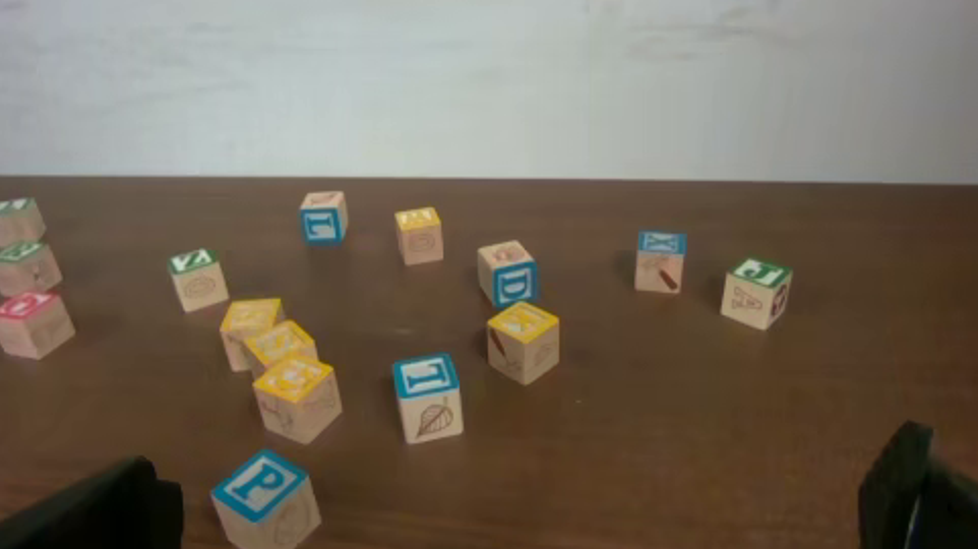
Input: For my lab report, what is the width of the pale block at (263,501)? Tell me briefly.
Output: Close to 1.7 inches.
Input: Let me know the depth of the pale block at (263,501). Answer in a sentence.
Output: It's 10.6 inches away.
